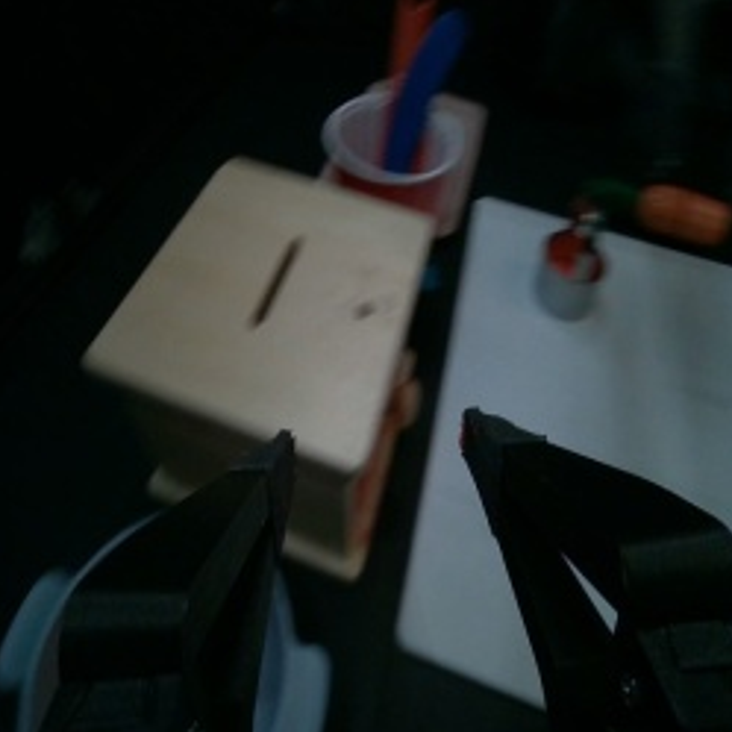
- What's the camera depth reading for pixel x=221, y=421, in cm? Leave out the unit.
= 21.0
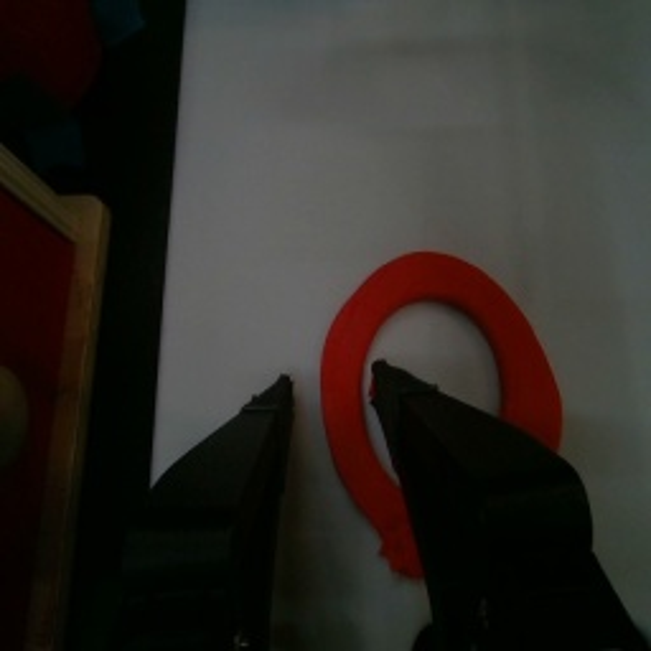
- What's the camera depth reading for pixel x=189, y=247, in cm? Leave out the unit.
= 16.1
